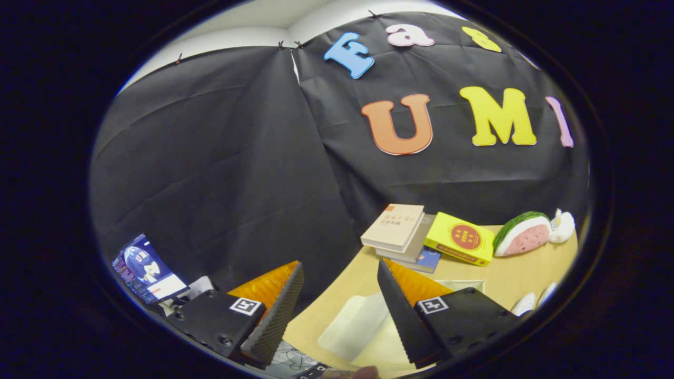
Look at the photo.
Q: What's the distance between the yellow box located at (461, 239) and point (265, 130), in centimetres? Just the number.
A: 96.2
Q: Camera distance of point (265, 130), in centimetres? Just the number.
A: 70.2
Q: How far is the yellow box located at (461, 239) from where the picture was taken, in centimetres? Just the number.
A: 44.3
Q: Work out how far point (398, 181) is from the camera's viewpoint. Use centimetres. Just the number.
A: 82.0
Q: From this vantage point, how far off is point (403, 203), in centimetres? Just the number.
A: 84.6
